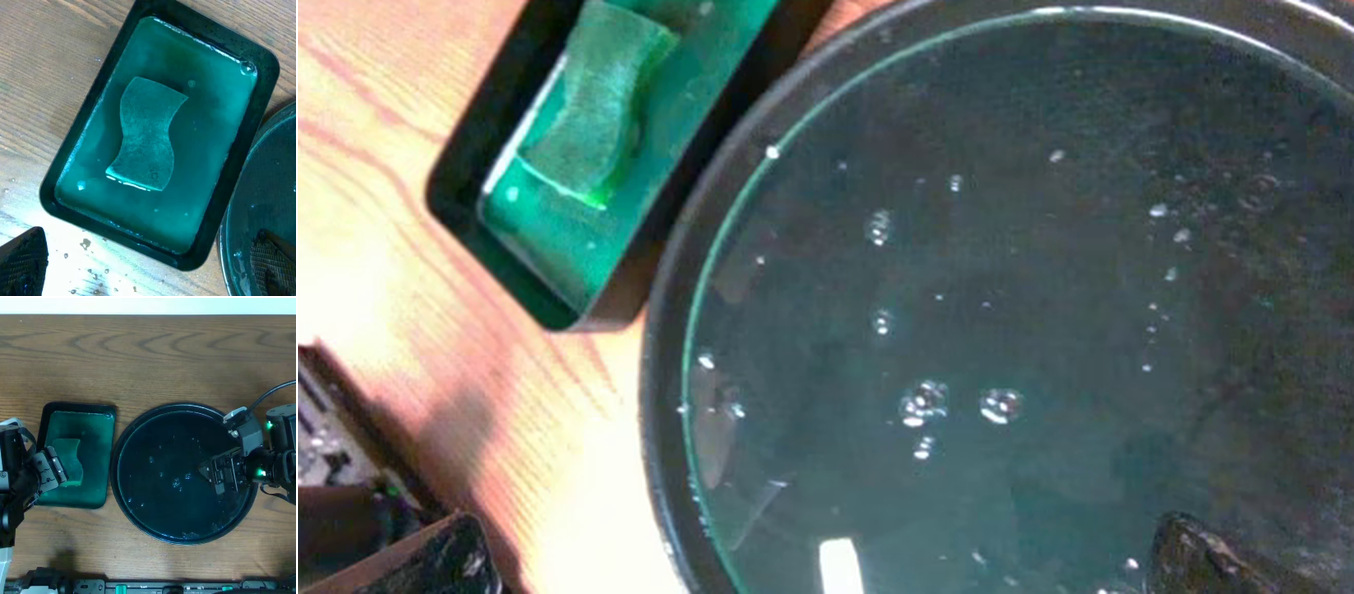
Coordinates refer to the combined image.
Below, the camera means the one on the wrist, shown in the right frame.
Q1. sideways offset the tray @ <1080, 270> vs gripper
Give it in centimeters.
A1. right: 11 centimetres

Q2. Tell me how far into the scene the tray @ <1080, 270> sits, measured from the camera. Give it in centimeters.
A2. ~28 centimetres

